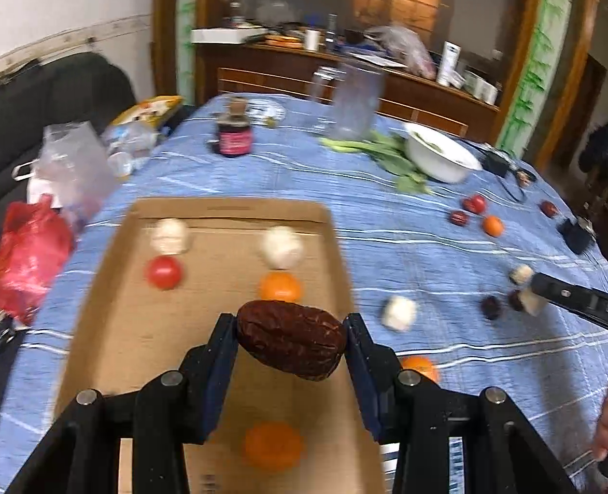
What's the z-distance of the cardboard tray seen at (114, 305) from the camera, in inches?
Roughly 8.4 in.
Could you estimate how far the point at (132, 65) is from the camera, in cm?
Roughly 111.0 cm.
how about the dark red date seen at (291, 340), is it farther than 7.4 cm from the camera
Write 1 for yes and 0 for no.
1
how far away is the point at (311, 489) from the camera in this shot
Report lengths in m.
Roughly 0.146 m.
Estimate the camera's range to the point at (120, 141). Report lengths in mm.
Roughly 755 mm.
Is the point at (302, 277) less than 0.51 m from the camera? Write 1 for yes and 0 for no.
1
